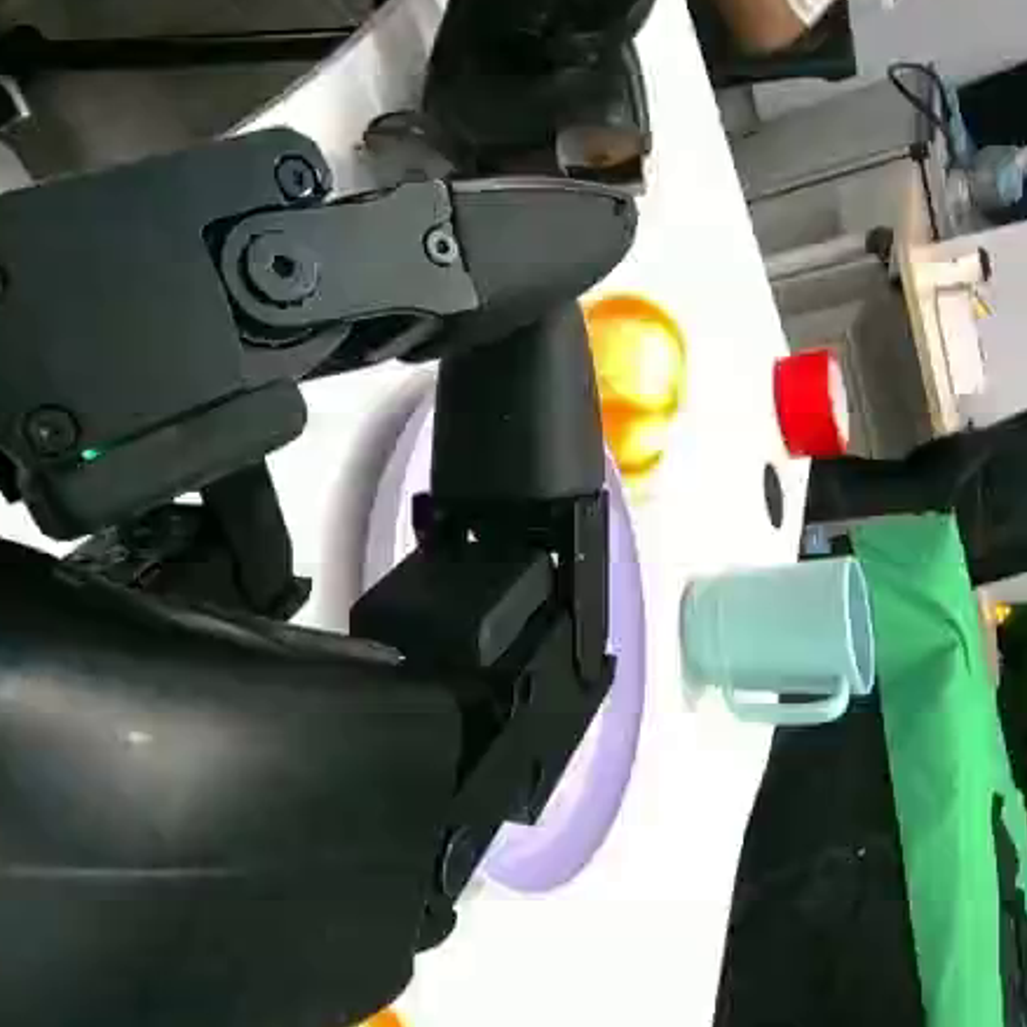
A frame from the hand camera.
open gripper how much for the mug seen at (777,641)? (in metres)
0.107
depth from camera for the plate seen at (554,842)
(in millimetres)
341
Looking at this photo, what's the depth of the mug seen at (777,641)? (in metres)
0.508
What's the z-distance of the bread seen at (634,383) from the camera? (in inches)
17.0
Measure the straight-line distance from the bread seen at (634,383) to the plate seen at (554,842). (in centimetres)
20.9
